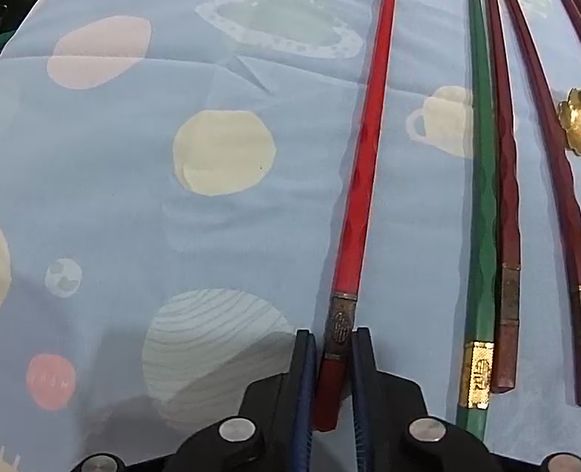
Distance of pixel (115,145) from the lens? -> Approximately 155 mm
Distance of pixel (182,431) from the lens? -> Approximately 120 mm
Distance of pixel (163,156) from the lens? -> Approximately 153 mm
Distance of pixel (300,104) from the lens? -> Approximately 160 mm
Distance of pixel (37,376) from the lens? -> Approximately 126 mm
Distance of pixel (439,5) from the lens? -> Approximately 180 mm
